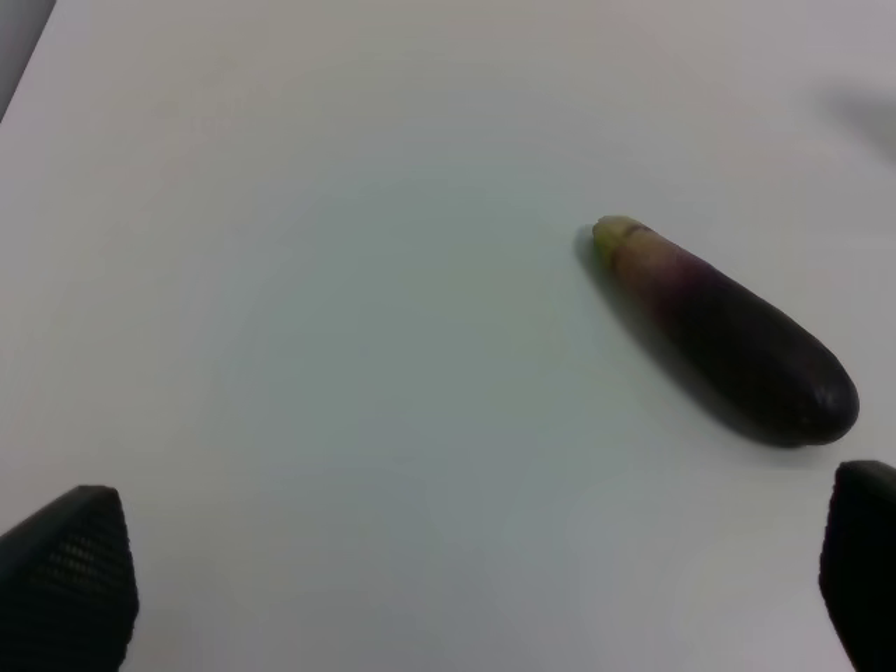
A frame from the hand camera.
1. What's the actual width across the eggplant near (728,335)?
About 4.4 cm.
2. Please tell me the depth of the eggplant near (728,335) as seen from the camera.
About 39.2 cm.
